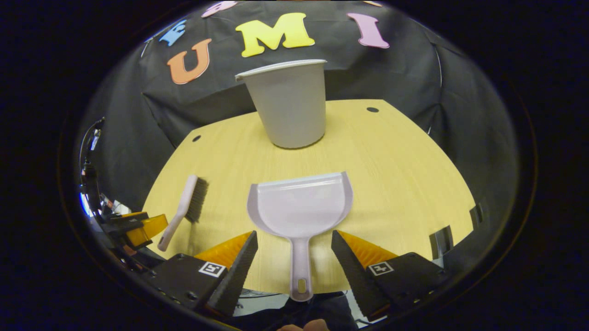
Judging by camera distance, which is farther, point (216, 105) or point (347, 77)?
point (216, 105)

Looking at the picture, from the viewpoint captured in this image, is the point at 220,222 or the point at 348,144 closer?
the point at 220,222

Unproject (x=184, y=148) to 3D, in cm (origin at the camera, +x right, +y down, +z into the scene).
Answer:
(-52.6, -11.4, 54.4)

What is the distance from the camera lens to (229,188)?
1.111 ft

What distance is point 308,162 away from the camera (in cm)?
36.0

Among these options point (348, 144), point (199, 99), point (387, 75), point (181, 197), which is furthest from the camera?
point (199, 99)

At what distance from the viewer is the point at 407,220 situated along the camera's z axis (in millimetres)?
208

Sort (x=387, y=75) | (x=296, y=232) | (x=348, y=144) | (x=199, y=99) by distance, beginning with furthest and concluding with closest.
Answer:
(x=199, y=99), (x=387, y=75), (x=348, y=144), (x=296, y=232)

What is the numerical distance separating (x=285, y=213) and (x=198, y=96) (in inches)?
33.18

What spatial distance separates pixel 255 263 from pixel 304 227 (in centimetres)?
12.2

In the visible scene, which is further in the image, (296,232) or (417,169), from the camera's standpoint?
(417,169)

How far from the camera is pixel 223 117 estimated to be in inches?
29.00

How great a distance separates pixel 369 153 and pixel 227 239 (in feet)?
1.339

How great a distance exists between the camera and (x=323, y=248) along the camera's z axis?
0.212m

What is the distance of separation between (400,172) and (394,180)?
1.51 inches

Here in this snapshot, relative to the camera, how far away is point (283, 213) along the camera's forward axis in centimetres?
26.6

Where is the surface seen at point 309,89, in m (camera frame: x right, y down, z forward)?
(0.030, -0.193, 0.269)

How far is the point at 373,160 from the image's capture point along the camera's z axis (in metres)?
0.331

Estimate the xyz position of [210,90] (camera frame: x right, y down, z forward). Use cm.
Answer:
(-45.5, -48.4, 58.1)

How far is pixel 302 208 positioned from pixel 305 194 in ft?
0.111

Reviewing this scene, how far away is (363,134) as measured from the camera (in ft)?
1.331

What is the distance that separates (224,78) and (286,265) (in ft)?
2.836

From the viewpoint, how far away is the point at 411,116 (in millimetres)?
625
